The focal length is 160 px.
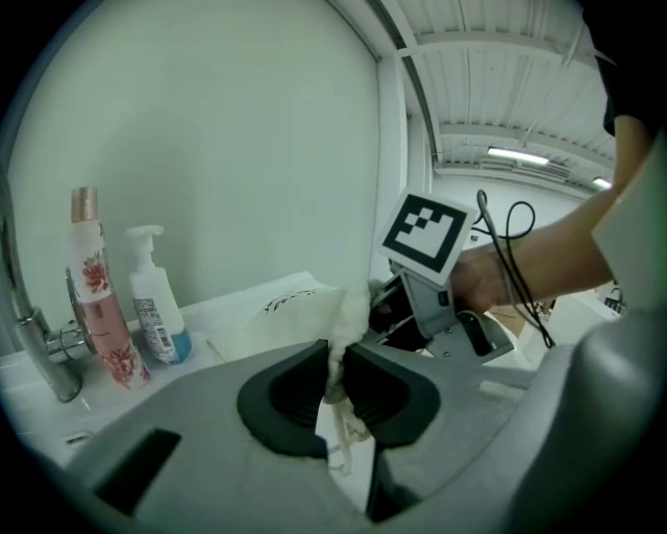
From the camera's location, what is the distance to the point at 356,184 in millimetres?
813

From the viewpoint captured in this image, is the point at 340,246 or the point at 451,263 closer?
the point at 451,263

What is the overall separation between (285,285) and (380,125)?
51.59 inches

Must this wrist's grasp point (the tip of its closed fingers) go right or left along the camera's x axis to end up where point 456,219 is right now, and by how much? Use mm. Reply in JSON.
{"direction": "right", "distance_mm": 85}

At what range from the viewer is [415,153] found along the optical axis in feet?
5.352

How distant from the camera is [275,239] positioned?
480 mm

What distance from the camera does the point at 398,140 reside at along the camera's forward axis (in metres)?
0.899

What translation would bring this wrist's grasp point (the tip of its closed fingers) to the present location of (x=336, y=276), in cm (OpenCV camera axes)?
(0.0, 0.8, 70.6)

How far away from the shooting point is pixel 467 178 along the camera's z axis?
2.498 meters

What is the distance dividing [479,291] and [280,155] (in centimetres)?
56.7

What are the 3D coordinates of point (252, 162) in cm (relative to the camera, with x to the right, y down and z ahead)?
(-22.5, -28.4, 35.9)

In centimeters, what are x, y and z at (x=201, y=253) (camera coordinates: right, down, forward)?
(-31.5, -2.7, 30.9)

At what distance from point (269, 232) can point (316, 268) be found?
0.900ft

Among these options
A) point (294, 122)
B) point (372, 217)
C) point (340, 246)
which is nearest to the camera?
point (294, 122)

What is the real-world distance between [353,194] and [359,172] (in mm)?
143

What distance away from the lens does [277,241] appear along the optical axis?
488 millimetres

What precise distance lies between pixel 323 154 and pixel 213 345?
70.3 centimetres

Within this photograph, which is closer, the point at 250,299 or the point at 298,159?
the point at 250,299

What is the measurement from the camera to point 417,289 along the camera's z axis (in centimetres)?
11.3

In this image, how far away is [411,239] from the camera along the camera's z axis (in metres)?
0.118

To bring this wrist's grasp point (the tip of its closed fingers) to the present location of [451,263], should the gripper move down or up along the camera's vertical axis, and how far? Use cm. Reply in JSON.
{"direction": "up", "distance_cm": 5.5}

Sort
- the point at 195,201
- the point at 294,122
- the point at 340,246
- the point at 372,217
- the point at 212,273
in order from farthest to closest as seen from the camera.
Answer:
1. the point at 372,217
2. the point at 340,246
3. the point at 294,122
4. the point at 212,273
5. the point at 195,201

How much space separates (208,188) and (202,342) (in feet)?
1.087

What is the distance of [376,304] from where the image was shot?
0.135 m

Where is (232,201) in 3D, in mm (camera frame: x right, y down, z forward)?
(-260, -162, 347)

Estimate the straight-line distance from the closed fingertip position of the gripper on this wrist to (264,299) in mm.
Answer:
245

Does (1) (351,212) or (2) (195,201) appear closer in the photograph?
(2) (195,201)
